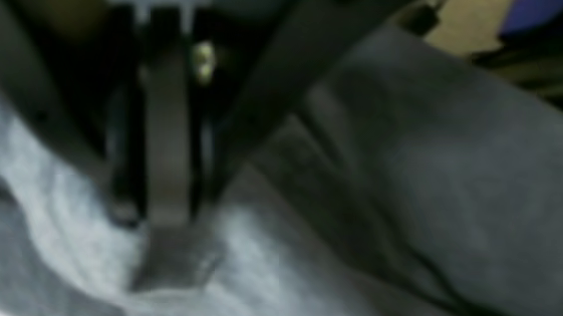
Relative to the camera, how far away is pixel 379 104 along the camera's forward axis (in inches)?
10.49

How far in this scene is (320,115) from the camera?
0.828 feet

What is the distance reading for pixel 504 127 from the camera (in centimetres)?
29.0

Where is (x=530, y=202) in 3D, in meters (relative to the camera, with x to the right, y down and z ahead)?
(0.113, 0.020, 0.292)

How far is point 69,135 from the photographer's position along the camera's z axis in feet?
0.278

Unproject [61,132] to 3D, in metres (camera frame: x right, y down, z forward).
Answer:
(-0.036, -0.004, 0.084)

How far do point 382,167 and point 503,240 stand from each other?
0.223 feet

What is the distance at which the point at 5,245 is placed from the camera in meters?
0.200

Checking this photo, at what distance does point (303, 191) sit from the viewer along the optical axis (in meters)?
0.245

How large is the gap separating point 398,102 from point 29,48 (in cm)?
22.5

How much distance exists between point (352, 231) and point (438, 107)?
7.2 centimetres

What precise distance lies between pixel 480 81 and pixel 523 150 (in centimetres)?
3.8

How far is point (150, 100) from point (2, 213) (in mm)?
137

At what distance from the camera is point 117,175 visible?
96 millimetres

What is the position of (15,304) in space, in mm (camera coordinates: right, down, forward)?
(-108, 62, 207)

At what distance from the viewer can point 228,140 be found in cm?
8.9

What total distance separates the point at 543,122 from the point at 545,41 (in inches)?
9.09

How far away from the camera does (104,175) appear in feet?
0.318
